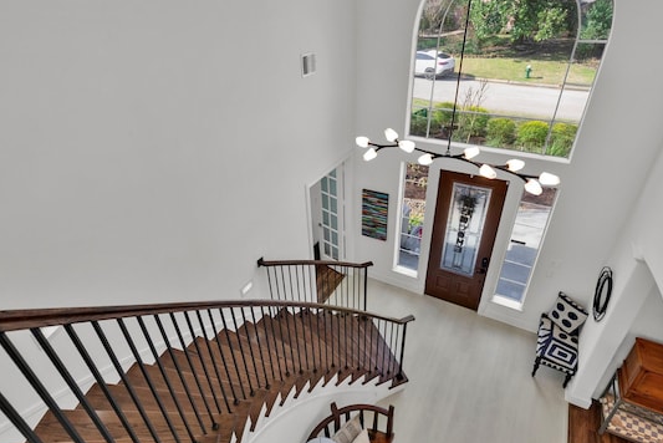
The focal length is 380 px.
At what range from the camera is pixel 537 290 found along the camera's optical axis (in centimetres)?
491

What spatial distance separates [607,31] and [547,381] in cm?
382

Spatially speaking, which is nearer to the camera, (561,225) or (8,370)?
(8,370)

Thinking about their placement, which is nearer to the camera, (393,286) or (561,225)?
(561,225)

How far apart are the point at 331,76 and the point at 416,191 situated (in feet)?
6.46

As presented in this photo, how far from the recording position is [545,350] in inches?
176

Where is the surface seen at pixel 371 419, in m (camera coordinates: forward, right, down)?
(4.20, 0.44, 2.21)

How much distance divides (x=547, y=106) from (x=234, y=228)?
3510 mm

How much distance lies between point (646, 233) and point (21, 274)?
456 cm

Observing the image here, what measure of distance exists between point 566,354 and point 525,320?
80cm

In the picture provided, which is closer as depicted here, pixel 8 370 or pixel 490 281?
pixel 8 370

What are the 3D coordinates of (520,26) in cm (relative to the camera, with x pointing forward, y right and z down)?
(390, 192, -198)

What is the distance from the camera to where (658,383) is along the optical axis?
3595 millimetres

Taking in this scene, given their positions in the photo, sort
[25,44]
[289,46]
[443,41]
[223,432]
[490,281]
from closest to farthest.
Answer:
[25,44]
[223,432]
[289,46]
[443,41]
[490,281]

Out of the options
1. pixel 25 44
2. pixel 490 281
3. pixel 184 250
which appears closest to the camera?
pixel 25 44

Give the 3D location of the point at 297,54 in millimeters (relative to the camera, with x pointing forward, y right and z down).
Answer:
(3727, -332, -1642)

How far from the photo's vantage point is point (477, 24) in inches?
161

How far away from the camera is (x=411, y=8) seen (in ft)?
13.9

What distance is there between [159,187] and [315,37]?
2323 mm

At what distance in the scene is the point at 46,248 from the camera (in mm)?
2115

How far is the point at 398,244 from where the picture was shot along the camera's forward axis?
5862 millimetres

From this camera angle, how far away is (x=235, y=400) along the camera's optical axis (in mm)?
2336

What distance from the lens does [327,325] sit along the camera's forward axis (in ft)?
15.1
